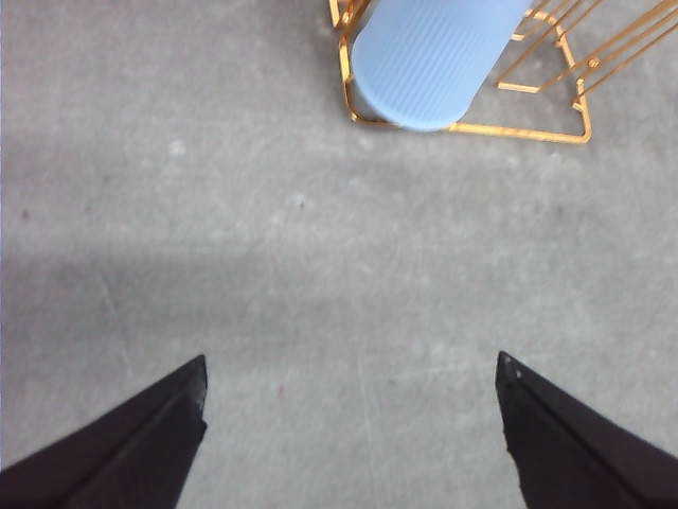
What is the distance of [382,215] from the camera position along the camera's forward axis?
1.078 ft

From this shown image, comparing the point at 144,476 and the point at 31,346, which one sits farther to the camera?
the point at 31,346

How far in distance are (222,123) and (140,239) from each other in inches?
3.55

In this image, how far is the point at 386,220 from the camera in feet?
1.077

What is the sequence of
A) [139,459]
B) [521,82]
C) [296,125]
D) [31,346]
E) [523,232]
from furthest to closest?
[521,82] > [523,232] > [296,125] > [31,346] > [139,459]

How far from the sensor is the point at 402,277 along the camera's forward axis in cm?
32.1

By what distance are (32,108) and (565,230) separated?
372 mm

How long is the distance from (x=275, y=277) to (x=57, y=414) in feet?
0.416

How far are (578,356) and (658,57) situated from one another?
36.1 cm

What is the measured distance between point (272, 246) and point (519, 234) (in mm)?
193

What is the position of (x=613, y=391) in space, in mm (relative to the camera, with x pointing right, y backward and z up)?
(193, -359, -102)

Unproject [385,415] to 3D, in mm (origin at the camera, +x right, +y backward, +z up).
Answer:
(19, -289, -97)

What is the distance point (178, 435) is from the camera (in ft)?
0.340

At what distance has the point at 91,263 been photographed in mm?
253

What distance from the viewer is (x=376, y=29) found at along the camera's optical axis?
0.276m

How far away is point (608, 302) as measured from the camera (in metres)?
0.383

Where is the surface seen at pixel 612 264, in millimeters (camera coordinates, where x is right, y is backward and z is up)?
(213, -397, -9)

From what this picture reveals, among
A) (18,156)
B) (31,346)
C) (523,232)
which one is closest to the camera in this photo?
(31,346)

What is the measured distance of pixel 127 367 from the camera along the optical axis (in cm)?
24.5

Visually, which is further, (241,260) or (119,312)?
(241,260)

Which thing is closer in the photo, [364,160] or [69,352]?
[69,352]

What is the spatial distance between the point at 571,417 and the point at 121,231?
0.243 m

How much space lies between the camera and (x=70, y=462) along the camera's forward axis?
0.255 ft
